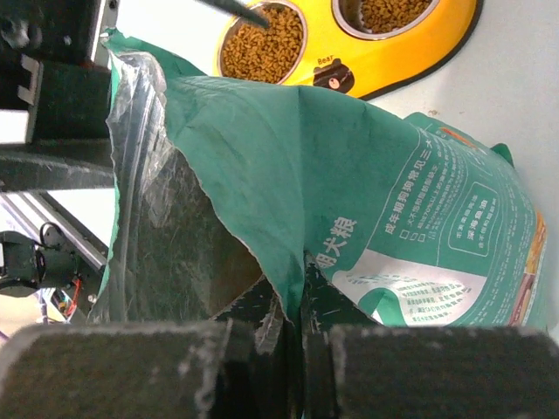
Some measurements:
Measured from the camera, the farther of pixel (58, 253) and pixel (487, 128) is pixel (58, 253).
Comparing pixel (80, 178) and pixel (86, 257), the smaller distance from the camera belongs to pixel (80, 178).
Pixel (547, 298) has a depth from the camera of 35.4 centimeters.
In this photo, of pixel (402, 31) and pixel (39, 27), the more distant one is pixel (402, 31).
